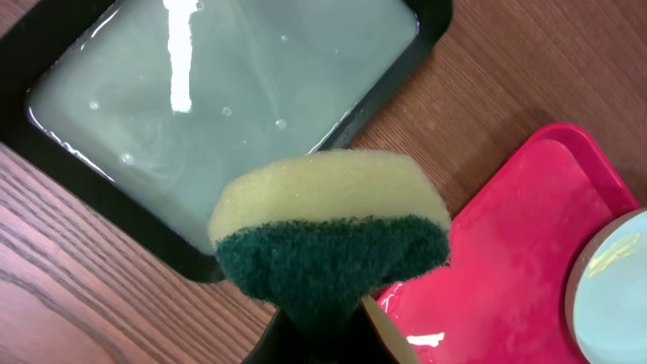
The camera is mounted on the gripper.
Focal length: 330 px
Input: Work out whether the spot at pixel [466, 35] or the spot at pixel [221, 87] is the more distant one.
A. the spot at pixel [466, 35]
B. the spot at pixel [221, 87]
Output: A
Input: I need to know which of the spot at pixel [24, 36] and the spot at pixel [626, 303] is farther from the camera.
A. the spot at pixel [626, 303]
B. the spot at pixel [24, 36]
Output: A
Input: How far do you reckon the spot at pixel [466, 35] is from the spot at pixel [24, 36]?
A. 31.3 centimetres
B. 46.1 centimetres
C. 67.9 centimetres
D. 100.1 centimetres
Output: A
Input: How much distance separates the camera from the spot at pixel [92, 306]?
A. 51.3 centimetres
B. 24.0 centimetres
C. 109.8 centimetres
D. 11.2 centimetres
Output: B
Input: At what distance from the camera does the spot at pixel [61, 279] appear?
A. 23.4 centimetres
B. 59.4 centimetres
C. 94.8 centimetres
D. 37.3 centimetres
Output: A
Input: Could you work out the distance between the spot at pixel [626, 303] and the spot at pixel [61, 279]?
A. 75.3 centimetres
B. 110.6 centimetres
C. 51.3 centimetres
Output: C
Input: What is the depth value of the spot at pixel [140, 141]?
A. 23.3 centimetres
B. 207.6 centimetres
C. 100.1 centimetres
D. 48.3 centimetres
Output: A
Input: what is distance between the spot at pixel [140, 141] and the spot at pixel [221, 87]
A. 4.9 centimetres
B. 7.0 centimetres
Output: B
